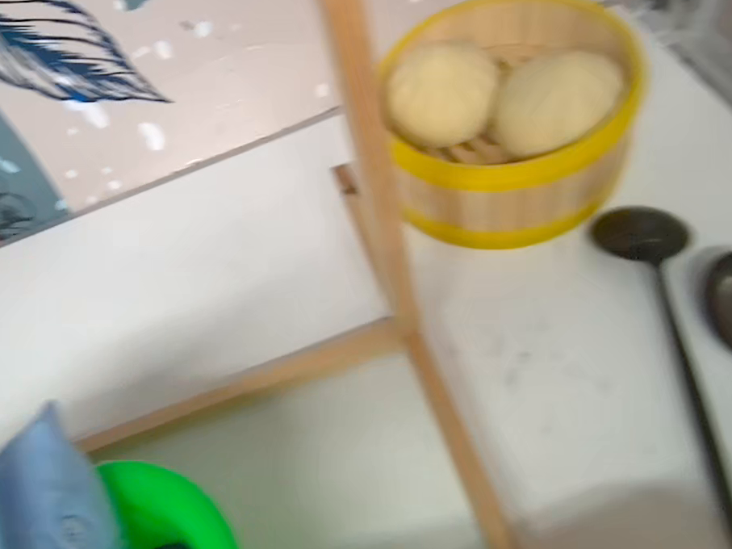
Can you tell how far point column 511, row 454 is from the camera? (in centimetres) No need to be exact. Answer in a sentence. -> Point column 511, row 454 lies at roughly 31 cm from the camera.
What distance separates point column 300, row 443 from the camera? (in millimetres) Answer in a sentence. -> The distance between the lens and point column 300, row 443 is 330 mm.
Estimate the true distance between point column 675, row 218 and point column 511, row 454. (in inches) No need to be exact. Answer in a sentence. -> The direct distance between point column 675, row 218 and point column 511, row 454 works out to 6 in.
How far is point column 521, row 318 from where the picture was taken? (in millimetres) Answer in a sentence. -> The z-distance from the camera to point column 521, row 318 is 357 mm.
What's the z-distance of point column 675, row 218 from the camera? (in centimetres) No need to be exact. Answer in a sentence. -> From where the picture was taken, point column 675, row 218 is about 37 cm away.
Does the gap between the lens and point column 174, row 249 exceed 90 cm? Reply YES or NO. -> NO
